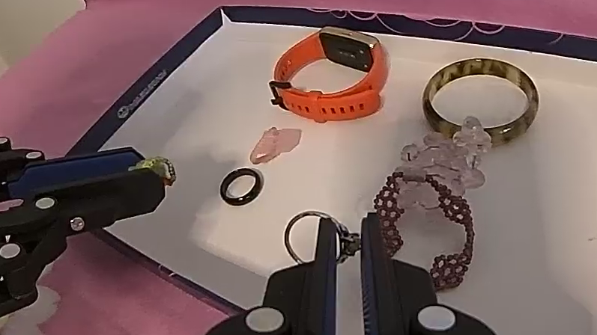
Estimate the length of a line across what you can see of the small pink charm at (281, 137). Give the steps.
Physical span ≈ 3.0 cm
Endpoints: (250, 154), (299, 129)
Span in pixels = sqrt((299 - 250)^2 + (154 - 129)^2) = 55 px
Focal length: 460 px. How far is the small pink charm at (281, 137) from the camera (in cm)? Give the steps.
Distance from the camera = focal length * physical span / span in pixels = 460 * 3.0 / 55 = 25.1 cm
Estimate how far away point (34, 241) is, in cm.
11.7
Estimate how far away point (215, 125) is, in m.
0.272
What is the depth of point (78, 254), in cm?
22.0
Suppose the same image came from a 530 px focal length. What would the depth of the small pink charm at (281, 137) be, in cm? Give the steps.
Distance from the camera = focal length * physical span / span in pixels = 530 * 3.0 / 55 = 28.9 cm
